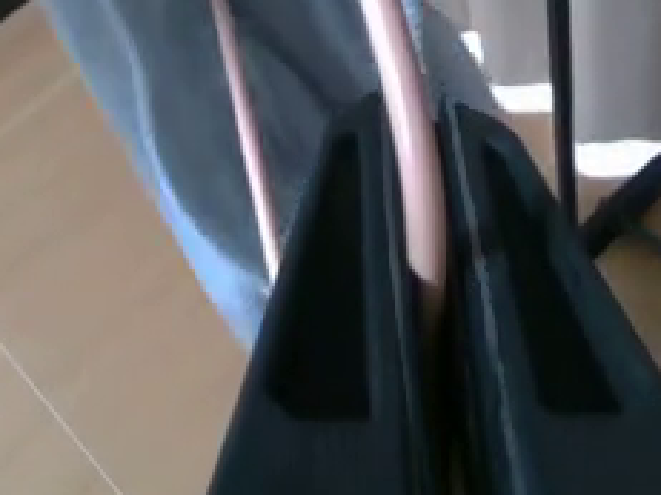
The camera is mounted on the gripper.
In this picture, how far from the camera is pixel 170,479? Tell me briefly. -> The distance between the lens and pixel 170,479 is 1.19 metres.
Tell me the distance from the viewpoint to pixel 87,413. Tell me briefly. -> In camera coordinates, pixel 87,413 has a depth of 1.27 metres.
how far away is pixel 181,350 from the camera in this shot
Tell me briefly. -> In this image, the depth of pixel 181,350 is roughly 1.28 metres.
